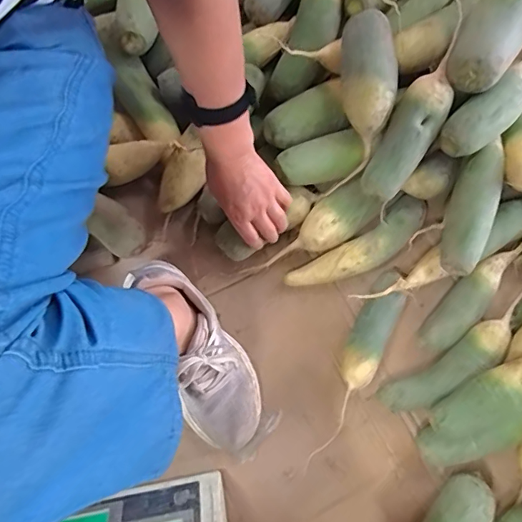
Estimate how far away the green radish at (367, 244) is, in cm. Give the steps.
Endpoints: (297, 286), (424, 201)
Physical size ≈ 20.6 cm
Size in pixels = √((424 − 297)² + (286 − 201)²) = 153 px
Focal length ≈ 470 px
Distance = focal length × physical size / size in pixels = 470 × 20.6 / 153 = 63.3 cm
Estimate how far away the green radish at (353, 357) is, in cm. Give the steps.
Endpoints: (391, 270), (308, 464)
Physical size ≈ 26.9 cm
Size in pixels = √((391 − 308)² + (464 − 270)²) = 211 px
Distance = focal length × physical size / size in pixels = 470 × 26.9 / 211 = 59.9 cm
